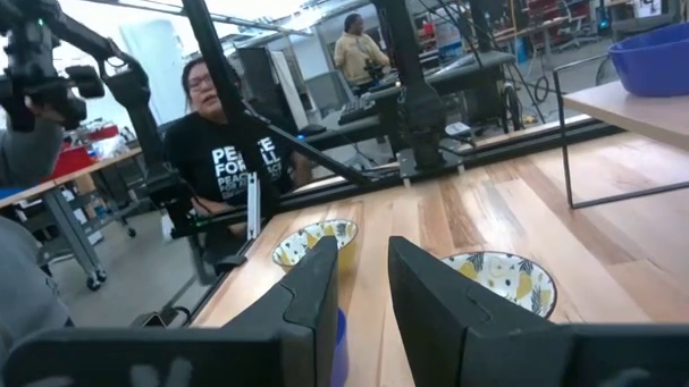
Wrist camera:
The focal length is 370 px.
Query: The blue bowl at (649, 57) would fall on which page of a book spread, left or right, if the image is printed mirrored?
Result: left
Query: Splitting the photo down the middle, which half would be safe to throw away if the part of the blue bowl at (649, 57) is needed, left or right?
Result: left
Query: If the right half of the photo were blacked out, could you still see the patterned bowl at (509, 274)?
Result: no
